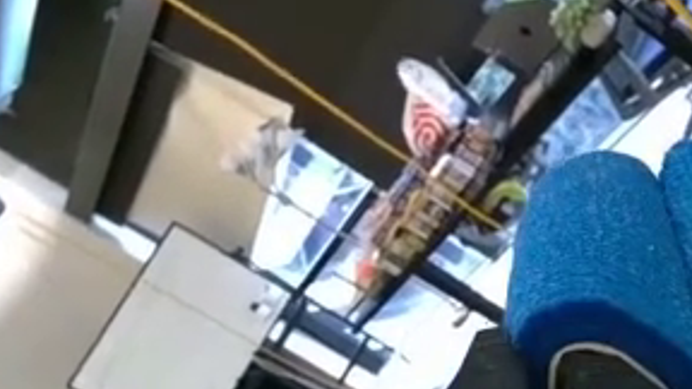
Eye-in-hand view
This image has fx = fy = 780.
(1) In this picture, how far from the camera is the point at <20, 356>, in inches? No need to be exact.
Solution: 177 in.
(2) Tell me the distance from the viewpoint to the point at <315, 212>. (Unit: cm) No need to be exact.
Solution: 457 cm.
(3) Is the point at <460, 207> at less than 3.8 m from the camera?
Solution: Yep.
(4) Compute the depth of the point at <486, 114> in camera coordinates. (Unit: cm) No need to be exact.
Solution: 264 cm.
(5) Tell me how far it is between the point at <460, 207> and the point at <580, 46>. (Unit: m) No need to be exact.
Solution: 0.66 m.
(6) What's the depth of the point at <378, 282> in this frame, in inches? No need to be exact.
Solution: 107 in.
